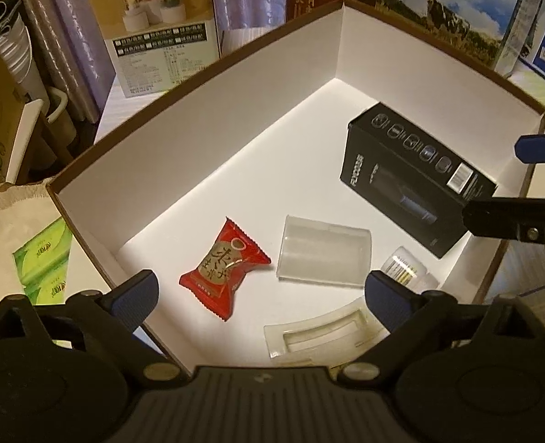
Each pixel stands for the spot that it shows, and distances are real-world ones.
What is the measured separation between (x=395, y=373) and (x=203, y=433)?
0.133 feet

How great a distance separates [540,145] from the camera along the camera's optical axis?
16.4 cm

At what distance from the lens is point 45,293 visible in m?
0.446

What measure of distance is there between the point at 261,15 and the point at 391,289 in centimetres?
134.9

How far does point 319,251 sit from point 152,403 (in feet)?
0.725

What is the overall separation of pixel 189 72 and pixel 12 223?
0.574 meters

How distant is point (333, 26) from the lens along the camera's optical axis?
320 mm

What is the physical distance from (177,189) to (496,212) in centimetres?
25.7

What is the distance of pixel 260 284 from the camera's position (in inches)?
10.89

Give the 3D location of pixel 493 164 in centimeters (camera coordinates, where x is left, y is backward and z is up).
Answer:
(-23.8, -30.7, 5.6)

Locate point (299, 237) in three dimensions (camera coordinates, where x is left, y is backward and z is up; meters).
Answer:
(-0.021, -0.264, -0.013)

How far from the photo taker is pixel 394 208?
28.7cm

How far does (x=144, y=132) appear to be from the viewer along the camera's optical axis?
0.750ft

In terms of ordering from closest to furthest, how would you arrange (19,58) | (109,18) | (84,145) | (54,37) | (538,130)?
1. (538,130)
2. (109,18)
3. (19,58)
4. (54,37)
5. (84,145)

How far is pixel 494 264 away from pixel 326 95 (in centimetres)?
28.7

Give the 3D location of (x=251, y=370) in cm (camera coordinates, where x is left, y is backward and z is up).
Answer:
(0.4, -6.3, -3.0)

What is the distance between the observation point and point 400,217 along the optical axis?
289 mm

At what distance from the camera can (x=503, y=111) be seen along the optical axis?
0.854 feet

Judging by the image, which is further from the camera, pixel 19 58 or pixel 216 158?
pixel 19 58

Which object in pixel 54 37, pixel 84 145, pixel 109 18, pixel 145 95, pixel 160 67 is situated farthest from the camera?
pixel 84 145

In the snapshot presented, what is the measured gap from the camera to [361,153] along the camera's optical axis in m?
0.272

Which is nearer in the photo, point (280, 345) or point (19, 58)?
point (280, 345)
